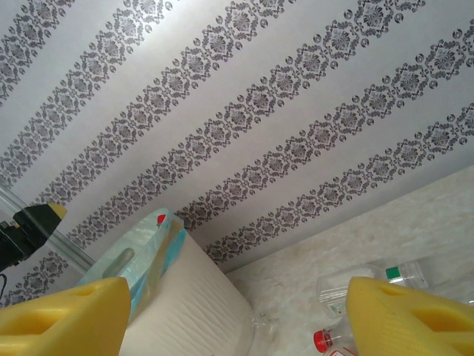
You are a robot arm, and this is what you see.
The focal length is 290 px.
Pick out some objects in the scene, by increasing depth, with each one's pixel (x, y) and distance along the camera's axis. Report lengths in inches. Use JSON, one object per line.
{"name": "clear plastic bottle", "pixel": [338, 337], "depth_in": 17.6}
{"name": "clear plastic bottle", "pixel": [424, 273], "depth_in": 17.9}
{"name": "white trash bin", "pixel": [195, 310], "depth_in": 20.0}
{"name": "light blue plastic bag", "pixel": [131, 256], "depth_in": 27.0}

